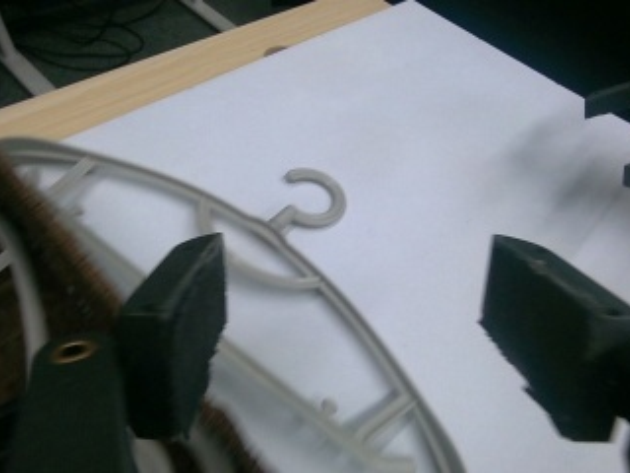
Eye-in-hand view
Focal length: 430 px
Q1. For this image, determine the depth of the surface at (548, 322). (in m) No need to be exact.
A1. 0.08

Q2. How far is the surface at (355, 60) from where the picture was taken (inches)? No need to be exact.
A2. 21

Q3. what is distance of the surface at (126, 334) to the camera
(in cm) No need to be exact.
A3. 7

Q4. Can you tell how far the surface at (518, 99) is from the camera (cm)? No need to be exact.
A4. 53

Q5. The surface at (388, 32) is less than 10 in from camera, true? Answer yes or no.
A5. no

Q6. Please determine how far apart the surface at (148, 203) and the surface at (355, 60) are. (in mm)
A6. 324

